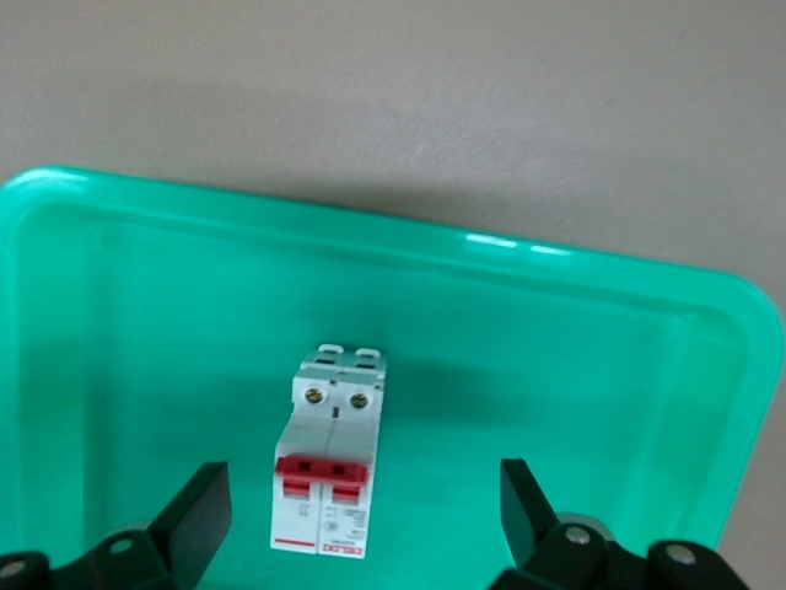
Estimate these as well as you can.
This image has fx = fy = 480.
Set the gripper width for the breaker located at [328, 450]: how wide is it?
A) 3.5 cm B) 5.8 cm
A
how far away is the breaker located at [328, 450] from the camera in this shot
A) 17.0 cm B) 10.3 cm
A
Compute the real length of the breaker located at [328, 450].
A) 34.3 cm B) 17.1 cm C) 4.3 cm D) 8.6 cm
D
